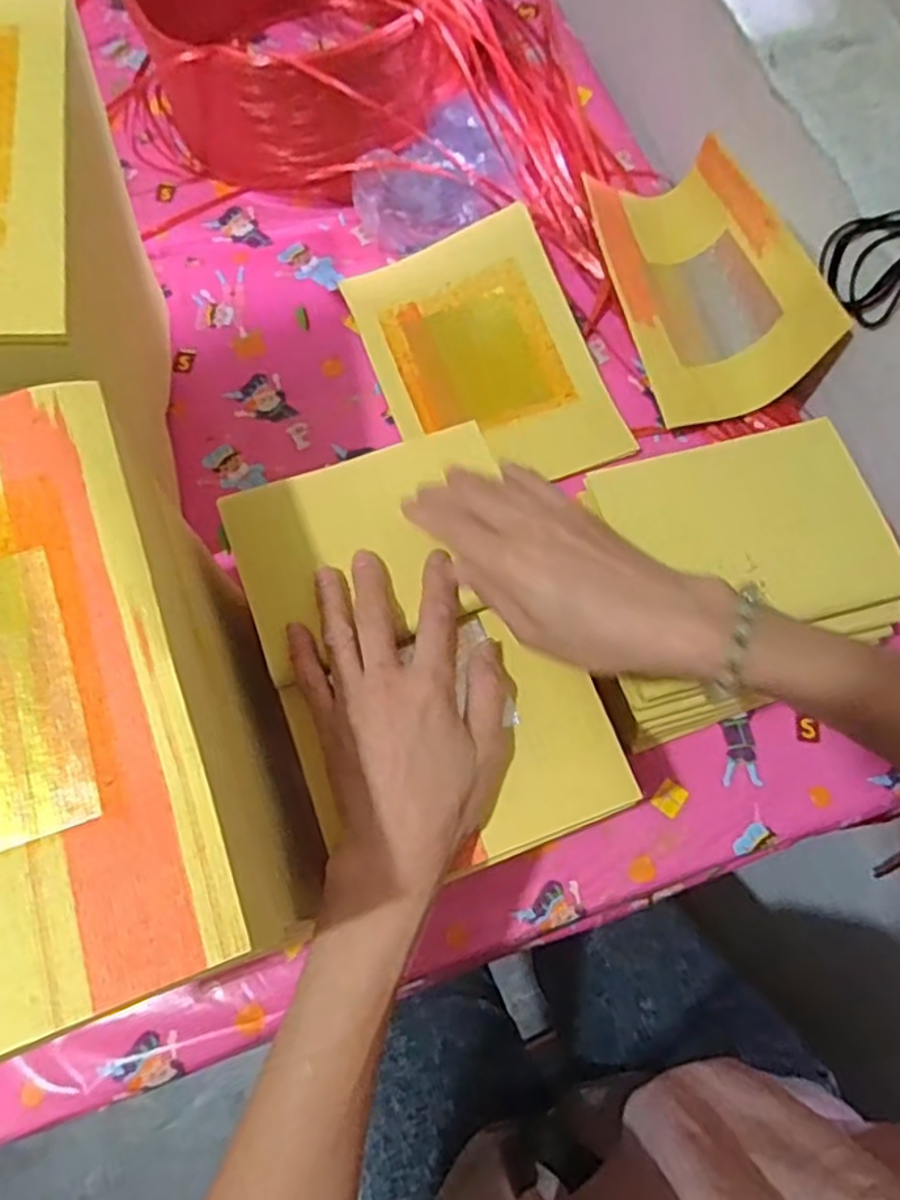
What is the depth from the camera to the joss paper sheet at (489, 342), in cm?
59.3
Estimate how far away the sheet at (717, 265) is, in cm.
59.3
